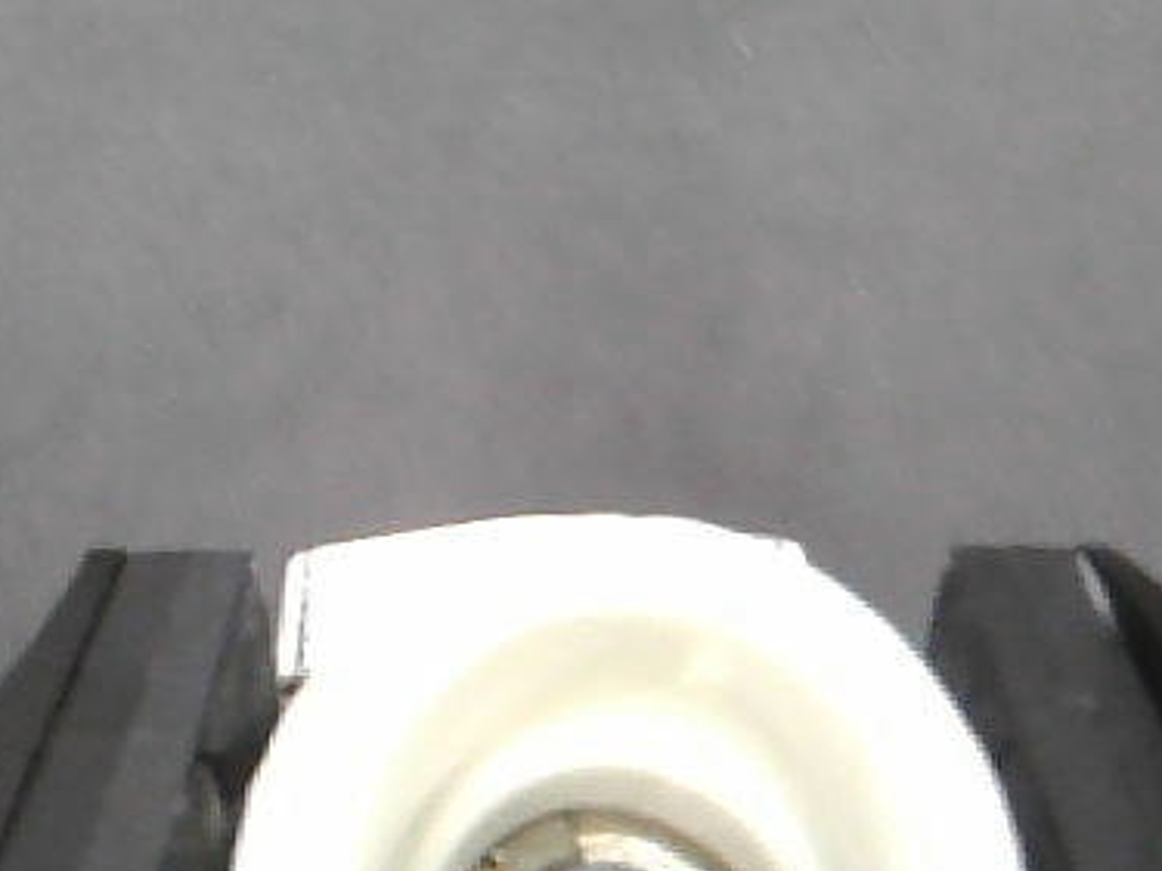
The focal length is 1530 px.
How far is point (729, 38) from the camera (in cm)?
50.5
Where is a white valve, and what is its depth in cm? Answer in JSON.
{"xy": [608, 776], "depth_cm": 10.3}
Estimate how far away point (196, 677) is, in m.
0.09
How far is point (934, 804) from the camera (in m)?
0.09
